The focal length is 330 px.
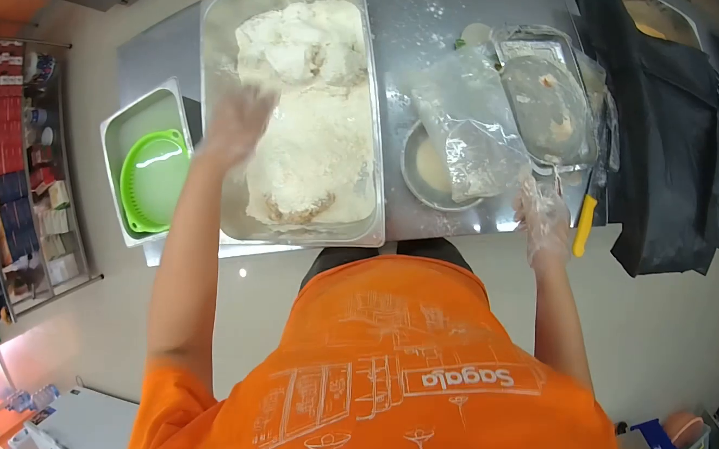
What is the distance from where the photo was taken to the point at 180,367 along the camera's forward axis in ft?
1.01

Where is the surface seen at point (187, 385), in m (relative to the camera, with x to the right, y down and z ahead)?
(-0.178, 0.168, 0.286)

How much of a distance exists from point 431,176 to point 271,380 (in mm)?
510

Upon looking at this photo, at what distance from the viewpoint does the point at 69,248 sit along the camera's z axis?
172.9 centimetres

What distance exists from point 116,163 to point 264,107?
489 mm

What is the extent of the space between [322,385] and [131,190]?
2.314ft

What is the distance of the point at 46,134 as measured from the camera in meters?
1.52

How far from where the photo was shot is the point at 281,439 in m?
0.19

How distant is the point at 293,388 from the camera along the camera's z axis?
0.780 ft

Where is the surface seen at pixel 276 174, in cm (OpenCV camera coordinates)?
(-16.0, -10.1, 63.6)

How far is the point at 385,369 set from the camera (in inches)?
9.99

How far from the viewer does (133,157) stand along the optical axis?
2.063 ft

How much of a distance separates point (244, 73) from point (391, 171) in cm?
38.6

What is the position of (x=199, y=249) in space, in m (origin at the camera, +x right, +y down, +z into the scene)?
(-0.193, 0.028, 0.370)

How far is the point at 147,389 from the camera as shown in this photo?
11.21 inches

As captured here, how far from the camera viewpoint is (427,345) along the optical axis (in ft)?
0.93
